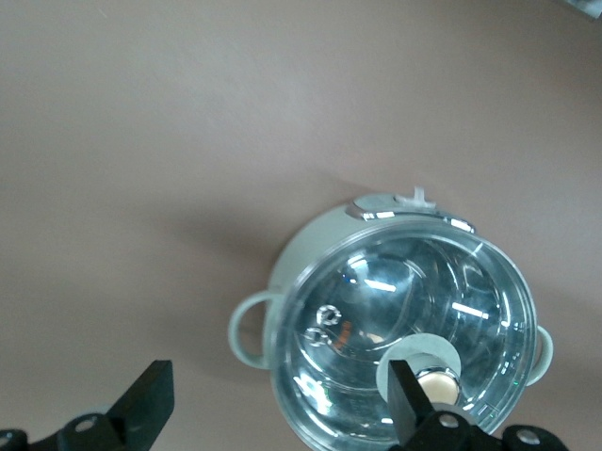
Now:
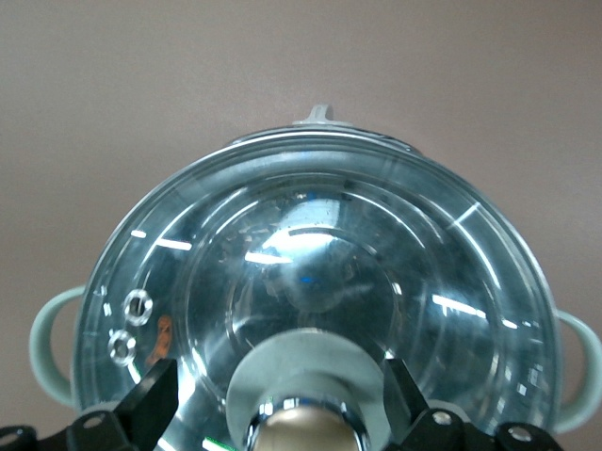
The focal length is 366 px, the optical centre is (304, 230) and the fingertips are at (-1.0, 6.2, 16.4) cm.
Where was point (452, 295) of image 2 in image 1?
[467, 304]
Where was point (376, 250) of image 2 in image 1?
[427, 277]
